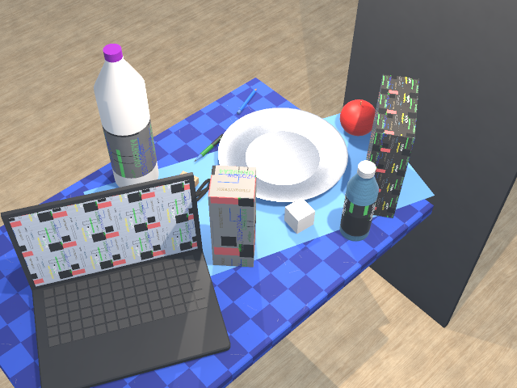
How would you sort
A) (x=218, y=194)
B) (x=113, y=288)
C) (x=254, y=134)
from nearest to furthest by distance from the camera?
(x=218, y=194) < (x=113, y=288) < (x=254, y=134)

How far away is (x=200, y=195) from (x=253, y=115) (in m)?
0.236

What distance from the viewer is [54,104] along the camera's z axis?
2801mm

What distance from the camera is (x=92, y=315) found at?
109.9cm

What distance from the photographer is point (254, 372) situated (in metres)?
2.028

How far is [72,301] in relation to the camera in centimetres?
111.6

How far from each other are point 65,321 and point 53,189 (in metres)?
1.494

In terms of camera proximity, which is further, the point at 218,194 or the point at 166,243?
the point at 166,243

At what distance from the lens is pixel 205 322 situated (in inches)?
43.07

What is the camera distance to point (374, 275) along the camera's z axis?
226.2 cm

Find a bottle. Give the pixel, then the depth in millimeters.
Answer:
(359, 203), 1136 millimeters

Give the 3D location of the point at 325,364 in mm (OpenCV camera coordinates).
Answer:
(210, 532, 2046)

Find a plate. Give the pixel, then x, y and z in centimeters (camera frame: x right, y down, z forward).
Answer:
(286, 153), at (5.8, -8.4, 135.8)

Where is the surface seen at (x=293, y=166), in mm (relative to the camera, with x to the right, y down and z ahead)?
(71, -55, 1333)

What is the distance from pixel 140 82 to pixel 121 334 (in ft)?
1.396

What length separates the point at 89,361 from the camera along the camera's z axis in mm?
1046

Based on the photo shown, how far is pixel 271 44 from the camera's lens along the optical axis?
10.119 ft

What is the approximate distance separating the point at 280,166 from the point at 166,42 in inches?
76.05

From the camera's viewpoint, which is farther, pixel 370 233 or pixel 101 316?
pixel 370 233
